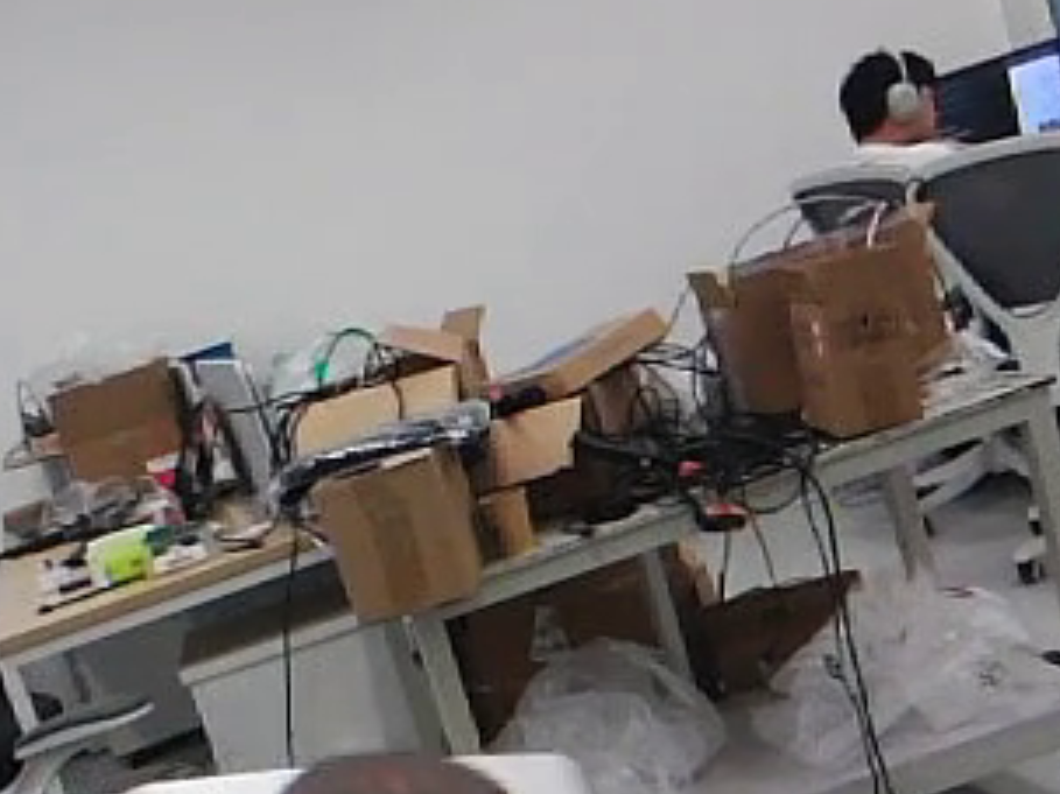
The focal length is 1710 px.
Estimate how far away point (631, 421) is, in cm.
244.5
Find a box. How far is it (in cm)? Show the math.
Position in the image: (400, 522)
Edges: (381, 465), (428, 608)
Span in pixels = √((428 − 381)² + (608 − 465)²) = 151 px
True span ≈ 19.2 cm
Distance from the camera = focal length × true span ÷ span in pixels = 1710 × 19.2 ÷ 151 = 217.4 cm
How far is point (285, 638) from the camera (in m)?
2.672
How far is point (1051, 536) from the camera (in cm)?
247.1
